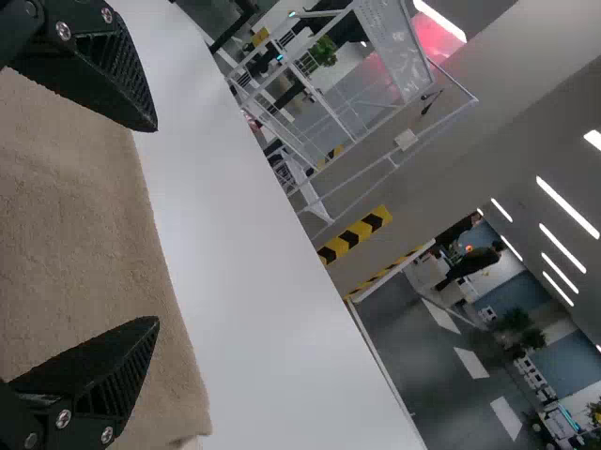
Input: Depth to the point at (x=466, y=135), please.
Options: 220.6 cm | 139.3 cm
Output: 220.6 cm
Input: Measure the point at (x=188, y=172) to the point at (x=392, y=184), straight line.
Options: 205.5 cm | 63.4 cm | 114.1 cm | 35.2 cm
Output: 205.5 cm
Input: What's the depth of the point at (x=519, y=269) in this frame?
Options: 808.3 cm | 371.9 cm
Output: 808.3 cm
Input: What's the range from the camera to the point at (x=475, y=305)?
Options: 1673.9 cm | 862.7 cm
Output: 862.7 cm
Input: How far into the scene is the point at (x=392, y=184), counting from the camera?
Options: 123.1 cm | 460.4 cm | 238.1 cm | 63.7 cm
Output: 238.1 cm
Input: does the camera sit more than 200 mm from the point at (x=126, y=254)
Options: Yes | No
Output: Yes
